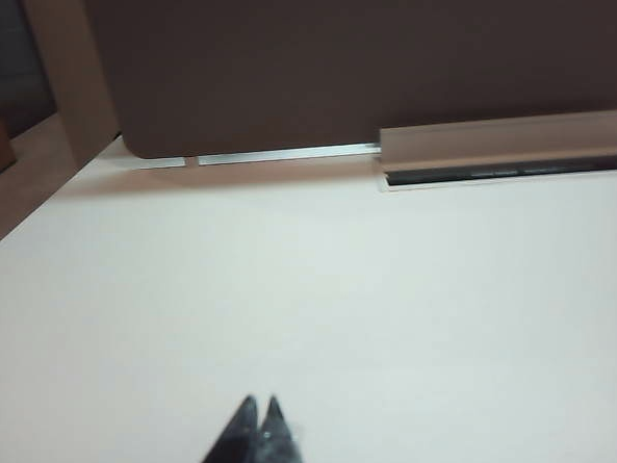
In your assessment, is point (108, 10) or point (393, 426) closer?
point (393, 426)

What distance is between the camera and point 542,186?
0.645m

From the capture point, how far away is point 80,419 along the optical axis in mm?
349

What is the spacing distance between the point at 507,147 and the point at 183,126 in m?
0.530

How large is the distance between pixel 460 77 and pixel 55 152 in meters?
2.991

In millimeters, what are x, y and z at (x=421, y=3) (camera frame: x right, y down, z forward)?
(165, -332, 688)

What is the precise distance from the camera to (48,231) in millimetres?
627

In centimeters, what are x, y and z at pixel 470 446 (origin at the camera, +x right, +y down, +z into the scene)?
(10.4, 13.9, 30.7)

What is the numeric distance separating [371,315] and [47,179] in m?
2.706

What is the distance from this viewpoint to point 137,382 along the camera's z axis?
377 mm

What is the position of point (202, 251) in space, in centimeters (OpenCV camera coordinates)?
(-12.4, 2.3, 55.3)

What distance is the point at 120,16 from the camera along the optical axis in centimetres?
68.4

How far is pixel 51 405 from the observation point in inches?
14.31

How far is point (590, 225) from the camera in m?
0.543

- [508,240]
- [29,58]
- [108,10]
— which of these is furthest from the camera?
[29,58]

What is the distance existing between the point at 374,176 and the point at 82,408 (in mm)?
493

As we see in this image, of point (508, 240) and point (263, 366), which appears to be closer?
point (263, 366)

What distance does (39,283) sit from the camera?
51.6 centimetres

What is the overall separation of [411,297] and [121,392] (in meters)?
0.263

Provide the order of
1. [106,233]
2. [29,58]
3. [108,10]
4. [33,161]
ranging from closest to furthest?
[106,233] → [108,10] → [33,161] → [29,58]

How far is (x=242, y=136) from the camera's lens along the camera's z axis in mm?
787

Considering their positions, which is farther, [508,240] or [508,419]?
[508,240]

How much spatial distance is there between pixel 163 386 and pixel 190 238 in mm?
239
